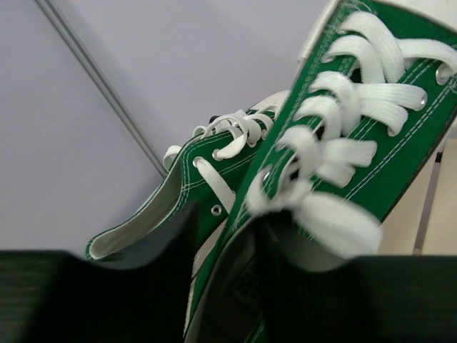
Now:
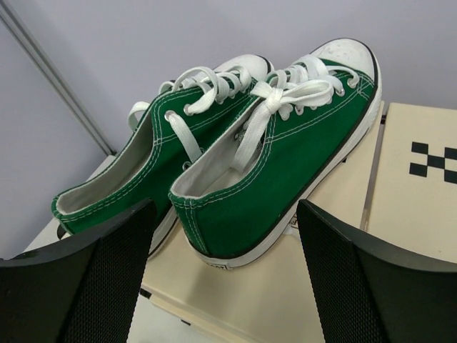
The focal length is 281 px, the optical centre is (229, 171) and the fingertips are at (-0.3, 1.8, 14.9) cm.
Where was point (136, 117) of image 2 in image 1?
[172, 159]
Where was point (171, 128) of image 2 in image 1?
[199, 174]
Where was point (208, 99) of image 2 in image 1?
[238, 144]
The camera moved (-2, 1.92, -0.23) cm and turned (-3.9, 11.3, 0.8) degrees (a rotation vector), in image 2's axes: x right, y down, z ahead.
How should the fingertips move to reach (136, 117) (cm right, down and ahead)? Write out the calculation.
In image 1: (172, 159)
Lens distortion: small
With the camera's turn undone = (172, 159) rotated by (3.9, -11.3, -0.8) degrees = (110, 140)
Parallax in x = 110 - 136 = -26 px
Pixels from centre = 110 - 229 = -119 px
Depth = (focal length * move right - pixels from centre * move ahead) / parallax = (281 * (-2) - (-119) * (-0.23)) / (-26) = (-562 - 27.37) / (-26) = -589.37 / (-26) = 22.7 cm
Right of the camera = (x - centre x) * depth / focal length = (136 - 229) * 22.7 / 281 = -7.5 cm
Down from the camera = (y - centre y) * depth / focal length = (117 - 171) * 22.7 / 281 = -4.4 cm
From the fingertips = (right, down, depth) - fingertips = (-7.5, -4.4, 22.7) - (-0.3, 1.8, 14.9) = (-7.2, -6.2, 7.8) cm
Between the fingers? no
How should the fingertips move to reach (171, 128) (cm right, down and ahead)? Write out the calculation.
In image 1: (199, 174)
Lens distortion: small
With the camera's turn undone = (199, 174) rotated by (3.9, -11.3, -0.8) degrees = (141, 155)
Parallax in x = 141 - 171 = -30 px
Pixels from centre = 141 - 229 = -88 px
Depth = (focal length * move right - pixels from centre * move ahead) / parallax = (281 * (-2) - (-88) * (-0.23)) / (-30) = (-562 - 20.24) / (-30) = -582.24 / (-30) = 19.4 cm
Right of the camera = (x - centre x) * depth / focal length = (171 - 229) * 19.4 / 281 = -4.0 cm
Down from the camera = (y - centre y) * depth / focal length = (128 - 171) * 19.4 / 281 = -3.0 cm
From the fingertips = (right, down, depth) - fingertips = (-4.0, -3.0, 19.4) - (-0.3, 1.8, 14.9) = (-3.7, -4.8, 4.5) cm
Between the fingers? no
